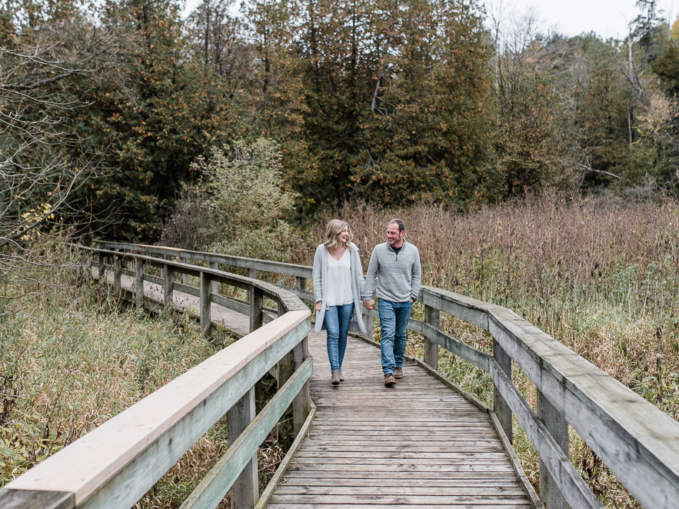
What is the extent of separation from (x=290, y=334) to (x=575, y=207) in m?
8.31

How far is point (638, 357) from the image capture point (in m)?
6.24

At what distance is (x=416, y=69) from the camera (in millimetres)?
23499

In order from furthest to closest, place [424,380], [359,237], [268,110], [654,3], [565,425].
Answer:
[654,3] > [268,110] > [359,237] > [424,380] > [565,425]

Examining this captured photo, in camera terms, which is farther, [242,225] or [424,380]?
[242,225]

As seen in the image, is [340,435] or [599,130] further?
[599,130]

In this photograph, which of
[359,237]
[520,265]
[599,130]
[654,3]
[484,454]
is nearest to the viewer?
[484,454]

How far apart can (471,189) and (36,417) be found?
2454cm

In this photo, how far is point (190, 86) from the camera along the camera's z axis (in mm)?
21926

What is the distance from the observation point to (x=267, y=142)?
18803 mm

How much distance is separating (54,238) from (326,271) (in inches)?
334

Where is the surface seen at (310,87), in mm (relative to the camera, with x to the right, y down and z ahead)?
(-1316, -7494, 25189)

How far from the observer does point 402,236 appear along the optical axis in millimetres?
5836

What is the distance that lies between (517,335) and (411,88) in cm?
2118

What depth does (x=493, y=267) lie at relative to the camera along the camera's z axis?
9.12 meters

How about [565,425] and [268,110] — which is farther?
[268,110]

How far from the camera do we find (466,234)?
10.6 metres

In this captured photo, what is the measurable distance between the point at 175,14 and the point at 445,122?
11982 mm

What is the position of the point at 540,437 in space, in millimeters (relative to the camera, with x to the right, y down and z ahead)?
(1067, 968, 2961)

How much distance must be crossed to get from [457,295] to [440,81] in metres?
20.1

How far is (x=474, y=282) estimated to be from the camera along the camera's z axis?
8.83 meters

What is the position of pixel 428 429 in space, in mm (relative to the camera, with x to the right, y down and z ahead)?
(726, 1426, 4541)

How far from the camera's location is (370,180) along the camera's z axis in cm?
2341
